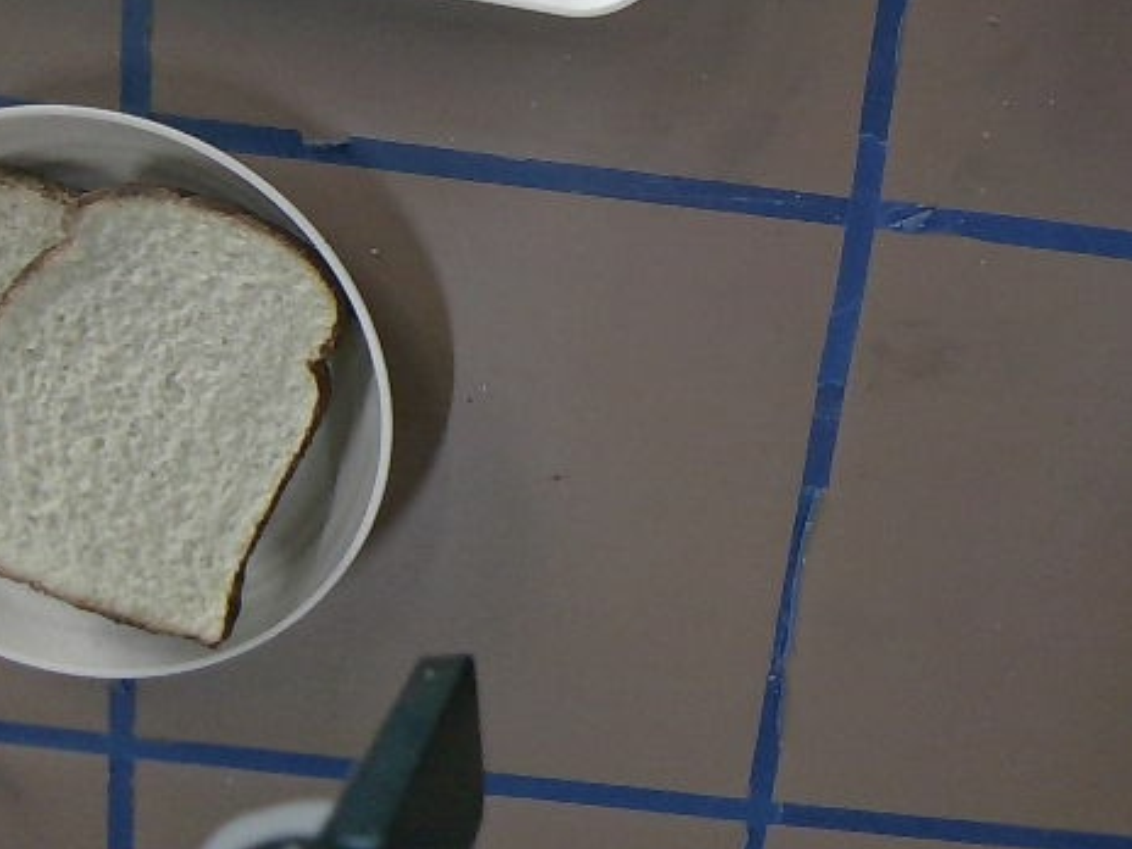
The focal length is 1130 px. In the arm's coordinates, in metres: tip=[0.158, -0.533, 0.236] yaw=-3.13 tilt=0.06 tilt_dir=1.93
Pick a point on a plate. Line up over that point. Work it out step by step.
Plate: pixel (79, 145)
Spot straight below the gripper: (754, 321)
Gap right in the picture ≈ -0.217 m
Gap up in the picture ≈ 0.069 m
Picture right, in the arm's axes = (cos(yaw), sin(yaw)) = (cos(-3.13), sin(-3.13)) = (-1.000, -0.012)
Picture up, in the arm's axes = (-sin(yaw), cos(yaw)) = (0.012, -1.000)
Move = gap right × picture right + gap up × picture up = -0.217 × (-1.000, -0.012) + 0.069 × (0.012, -1.000) = (0.218, -0.066) m
New position = tip + move = (0.158, -0.533) + (0.218, -0.066) = (0.376, -0.599) m
Length of the move = √(0.218² + (-0.066)²) = 0.228 m
Already lined up (within 0.02 m)? 0.228 ≥ 0.02, so no
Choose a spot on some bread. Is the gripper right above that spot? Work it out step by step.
Bread: pixel (137, 398)
Spot straight below the gripper: (754, 321)
Gap right in the picture ≈ -0.197 m
Gap up in the picture ≈ -0.012 m
Picture right, in the arm's axes = (cos(yaw), sin(yaw)) = (cos(-3.13), sin(-3.13)) = (-1.000, -0.012)
Picture up, in the arm's axes = (-sin(yaw), cos(yaw)) = (0.012, -1.000)
Move = gap right × picture right + gap up × picture up = -0.197 × (-1.000, -0.012) + (-0.012) × (0.012, -1.000) = (0.197, 0.014) m
New position = tip + move = (0.158, -0.533) + (0.197, 0.014) = (0.355, -0.519) m
Length of the move = √(0.197² + 0.014²) = 0.197 m
Lined up (within 0.02 m)? 0.197 ≥ 0.02, so no
